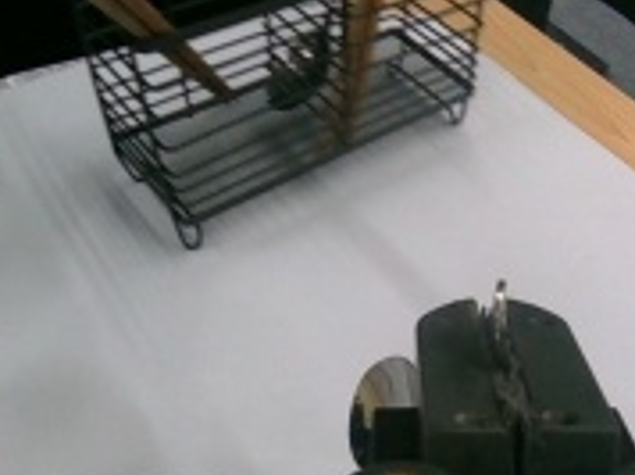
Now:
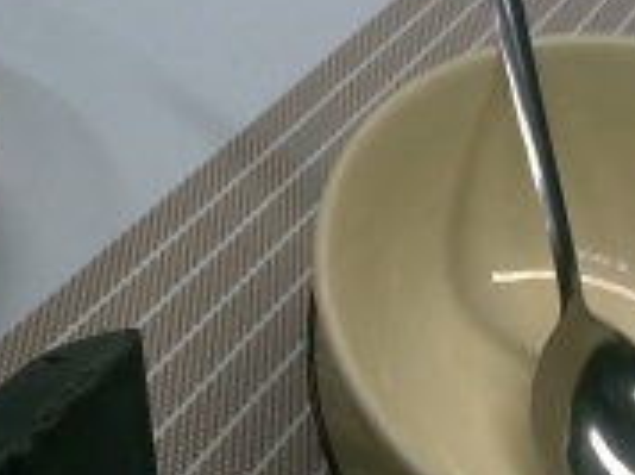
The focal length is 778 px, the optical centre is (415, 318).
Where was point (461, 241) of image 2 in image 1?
out of view
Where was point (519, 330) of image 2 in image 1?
out of view
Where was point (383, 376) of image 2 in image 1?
out of view
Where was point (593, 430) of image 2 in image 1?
out of view
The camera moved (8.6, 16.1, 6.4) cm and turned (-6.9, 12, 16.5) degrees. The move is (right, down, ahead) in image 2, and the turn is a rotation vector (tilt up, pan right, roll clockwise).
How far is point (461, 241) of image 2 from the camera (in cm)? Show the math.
Match in image 1: out of view, so can't triangulate
Depth ~ 19.1 cm
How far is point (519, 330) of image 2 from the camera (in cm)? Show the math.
Match in image 1: out of view, so can't triangulate
Depth ~ 19.9 cm
